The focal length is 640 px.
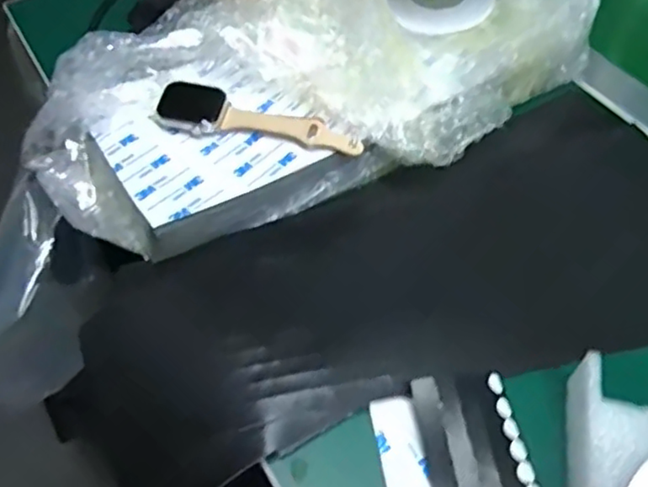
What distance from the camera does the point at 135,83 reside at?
16.40 inches

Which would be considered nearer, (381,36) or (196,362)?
(381,36)

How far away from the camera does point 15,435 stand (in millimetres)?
947

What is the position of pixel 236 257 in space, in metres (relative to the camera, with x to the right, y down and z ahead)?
(-0.136, 0.021, 0.985)

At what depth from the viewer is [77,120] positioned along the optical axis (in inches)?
15.62

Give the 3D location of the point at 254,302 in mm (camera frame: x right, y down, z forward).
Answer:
(-112, 95, 1024)

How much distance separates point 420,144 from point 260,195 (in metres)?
0.102

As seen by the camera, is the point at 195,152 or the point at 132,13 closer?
the point at 195,152

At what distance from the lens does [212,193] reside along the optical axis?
0.372 m

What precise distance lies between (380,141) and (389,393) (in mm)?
154

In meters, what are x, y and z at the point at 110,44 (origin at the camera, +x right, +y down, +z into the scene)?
(-0.138, -0.129, 0.412)

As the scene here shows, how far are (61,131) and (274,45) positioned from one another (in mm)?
147

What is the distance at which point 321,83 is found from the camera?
15.85 inches

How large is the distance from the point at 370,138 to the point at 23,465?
84.4 cm

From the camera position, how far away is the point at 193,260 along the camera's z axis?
962 millimetres

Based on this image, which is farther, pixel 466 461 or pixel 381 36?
pixel 381 36

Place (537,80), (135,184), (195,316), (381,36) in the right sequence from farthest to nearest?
1. (195,316)
2. (537,80)
3. (381,36)
4. (135,184)

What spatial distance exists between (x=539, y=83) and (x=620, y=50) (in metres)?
0.652

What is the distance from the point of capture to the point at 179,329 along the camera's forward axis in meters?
1.005

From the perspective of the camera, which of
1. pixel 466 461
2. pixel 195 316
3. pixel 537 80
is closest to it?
pixel 466 461

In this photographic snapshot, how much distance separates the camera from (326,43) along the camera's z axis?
0.413 m

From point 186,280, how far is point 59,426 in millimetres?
294

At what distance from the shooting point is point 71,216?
1.282 ft
